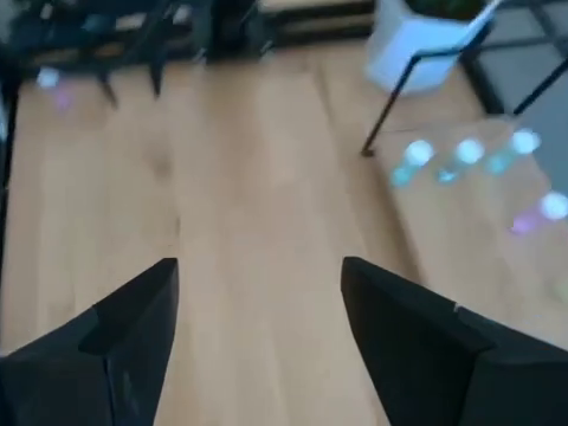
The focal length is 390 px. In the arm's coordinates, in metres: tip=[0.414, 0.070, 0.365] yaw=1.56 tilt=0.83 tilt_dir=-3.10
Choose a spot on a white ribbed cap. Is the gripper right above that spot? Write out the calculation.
White ribbed cap: pixel (554, 202)
Going straight down, the gripper lands at: (254, 369)
Gap right in the picture: about 0.321 m
Gap up in the picture: about 0.156 m
Picture right, in the arm's axes = (cos(yaw), sin(yaw)) = (cos(1.56), sin(1.56)) = (0.011, 1.000)
Picture up, in the arm's axes = (-sin(yaw), cos(yaw)) = (-1.000, 0.011)
Move = gap right * picture right + gap up * picture up = 0.321 * (0.011, 1.000) + 0.156 * (-1.000, 0.011) = (-0.152, 0.323) m
New position = tip + move = (0.414, 0.070) + (-0.152, 0.323) = (0.262, 0.393) m
Length of the move = sqrt((-0.152)^2 + 0.323^2) = 0.357 m
Lined up (within 0.02 m)? 0.357 >= 0.02, so no
